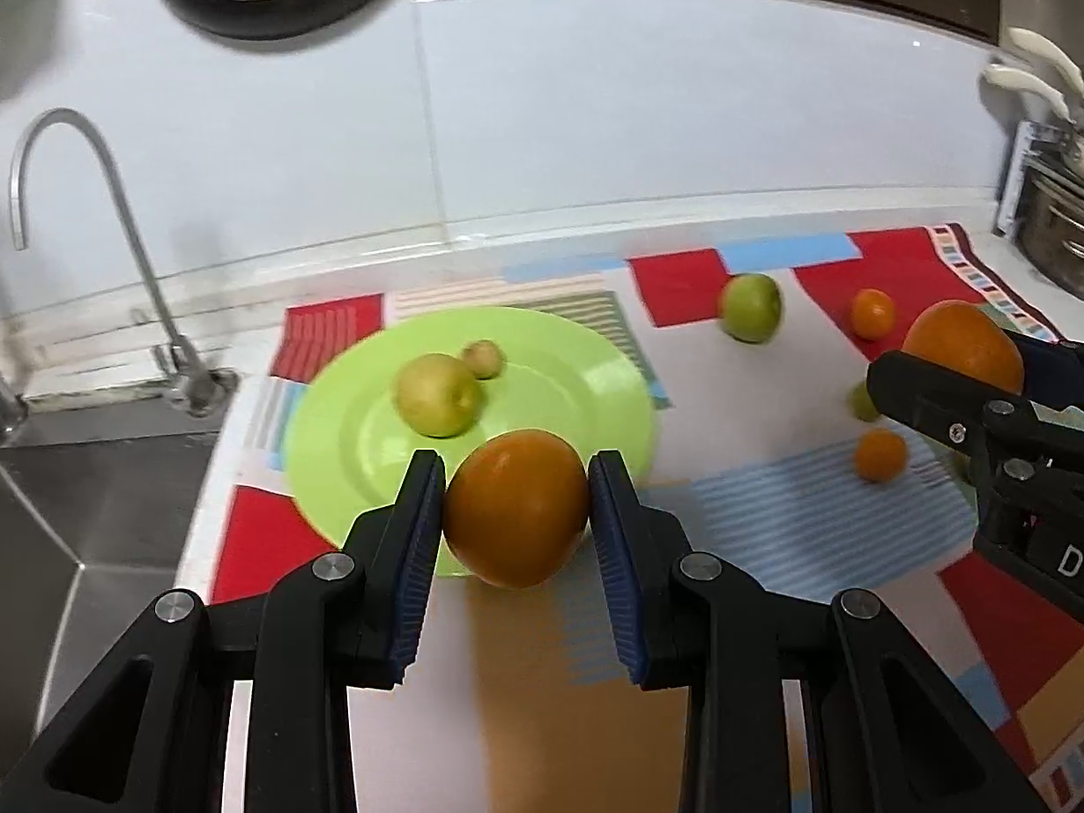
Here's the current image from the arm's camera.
Operator: Say someone nudges the green apple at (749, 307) straight toward the middle of the picture. Would it slide right or left?
Robot: left
Operator: Compared with the spot now at the image centre, does the lime-green plate at (347, 446) slip out of the picture later or earlier when the camera turns right?
Robot: earlier
Operator: In this frame rotated by 180 degrees, is the green apple to the left or right of the orange fruit at (519, 494)?
Robot: left
Operator: Cropping in from just one edge, from which edge, bottom or top, would the orange fruit at (519, 494) survive longer than the green apple?
Robot: top
Operator: If a crop mistakenly cut the part of the lime-green plate at (347, 446) out of the photo, which half was kept, right or left?
Robot: right
Operator: If the two were slid sideways, each keeping its distance from the camera, until they overlapped in the picture, which of the green apple or the orange fruit at (519, 494) would be partly hidden?
Robot: the green apple
